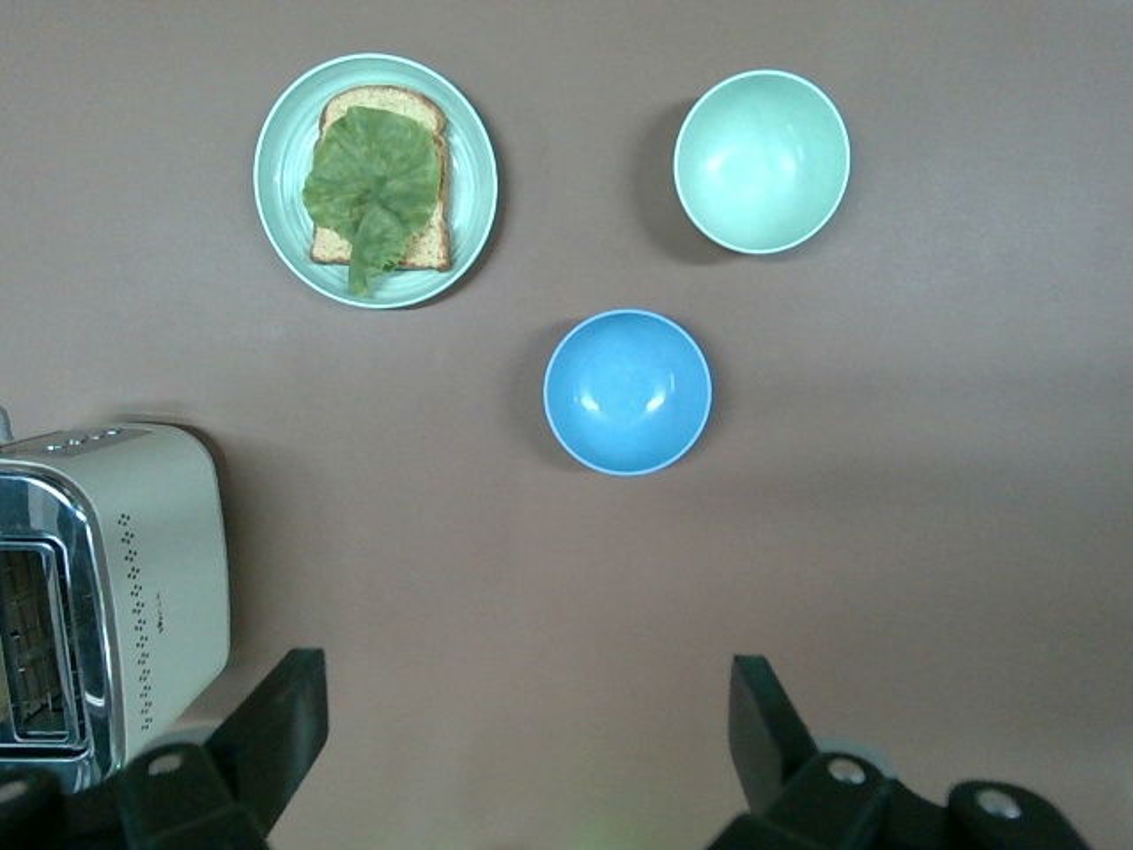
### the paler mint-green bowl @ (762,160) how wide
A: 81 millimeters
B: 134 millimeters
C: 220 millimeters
B: 134 millimeters

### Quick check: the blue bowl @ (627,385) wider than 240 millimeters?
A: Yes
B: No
B: No

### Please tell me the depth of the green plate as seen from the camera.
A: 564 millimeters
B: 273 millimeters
A: 564 millimeters

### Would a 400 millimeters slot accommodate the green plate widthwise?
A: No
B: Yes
B: Yes

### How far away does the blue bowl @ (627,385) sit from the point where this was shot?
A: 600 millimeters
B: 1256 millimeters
A: 600 millimeters

